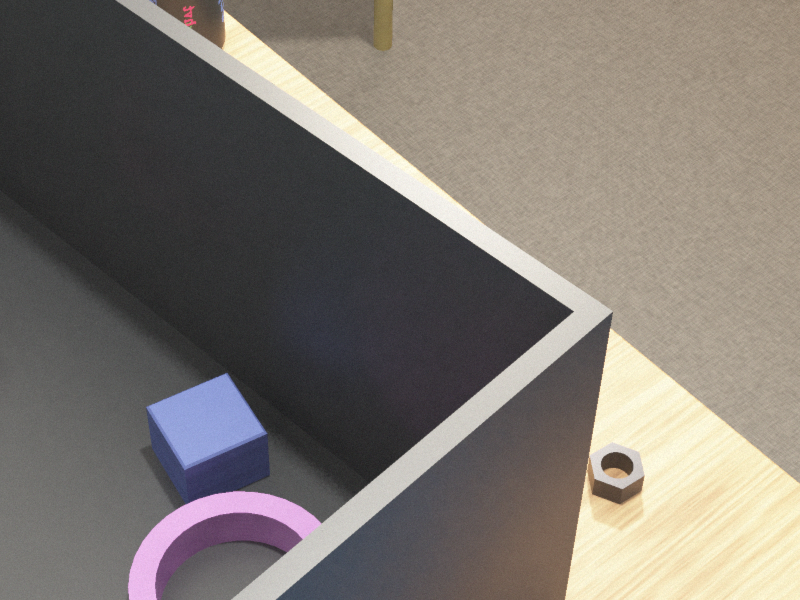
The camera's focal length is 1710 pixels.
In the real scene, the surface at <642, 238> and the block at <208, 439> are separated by one hundred fifty-four centimetres, point to point.
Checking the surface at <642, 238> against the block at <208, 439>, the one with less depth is the block at <208, 439>.
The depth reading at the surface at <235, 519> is eighty-three centimetres.
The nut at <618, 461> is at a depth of eighty-eight centimetres.
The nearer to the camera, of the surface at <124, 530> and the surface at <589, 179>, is the surface at <124, 530>.
